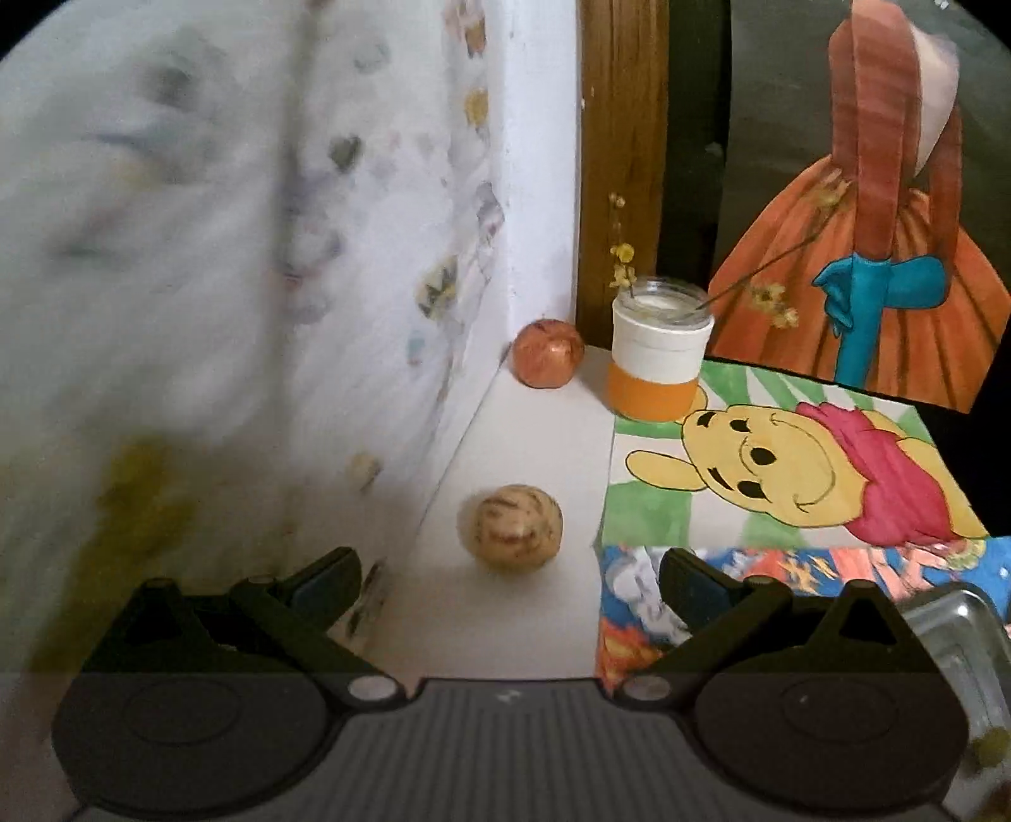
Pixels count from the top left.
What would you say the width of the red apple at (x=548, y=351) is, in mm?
Roughly 66 mm.

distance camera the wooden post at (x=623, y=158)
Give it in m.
Close to 0.354 m.

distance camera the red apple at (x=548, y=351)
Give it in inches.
15.7 in or so.

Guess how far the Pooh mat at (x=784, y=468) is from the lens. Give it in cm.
About 34.1 cm from the camera.

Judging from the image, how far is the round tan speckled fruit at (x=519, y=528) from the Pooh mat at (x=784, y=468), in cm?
Just about 24.2 cm.

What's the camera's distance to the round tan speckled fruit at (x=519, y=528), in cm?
Estimated at 25.0 cm.

